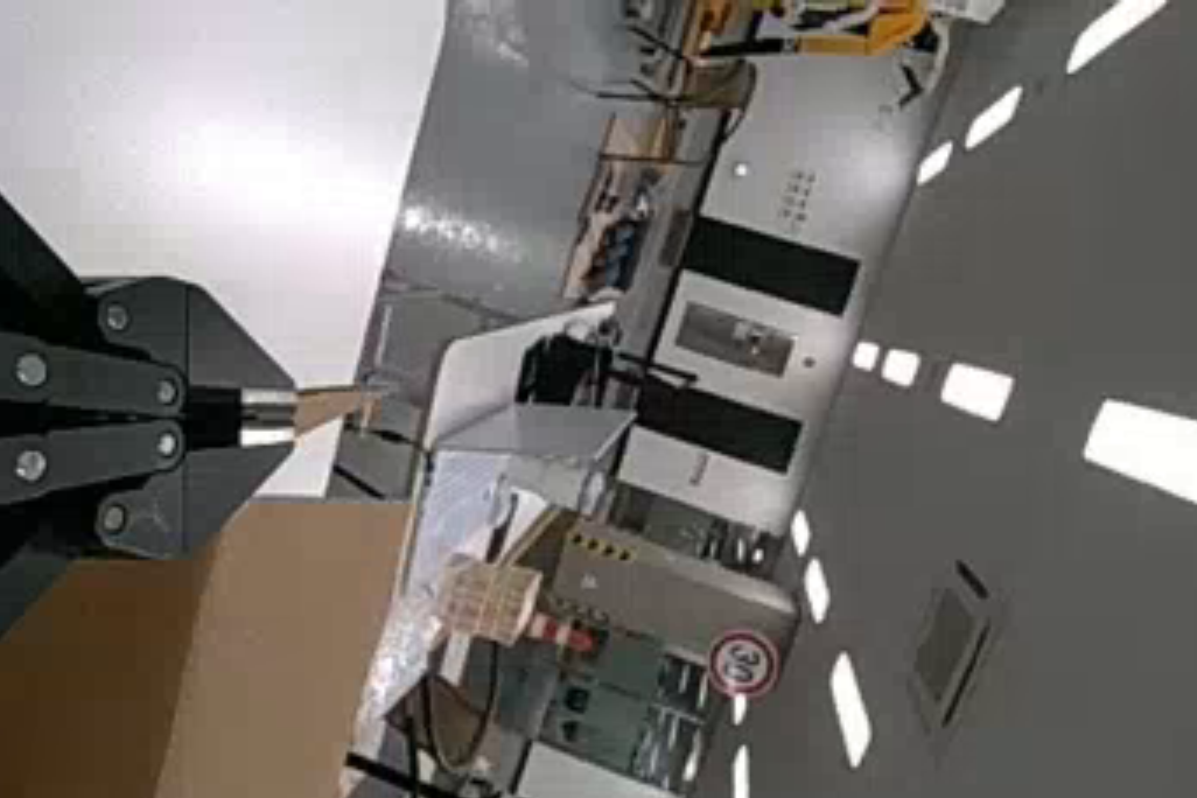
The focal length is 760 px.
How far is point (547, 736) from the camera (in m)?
12.14
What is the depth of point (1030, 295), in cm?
477.1
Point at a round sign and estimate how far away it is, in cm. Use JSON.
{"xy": [743, 656], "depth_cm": 493.6}
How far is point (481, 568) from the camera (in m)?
1.33
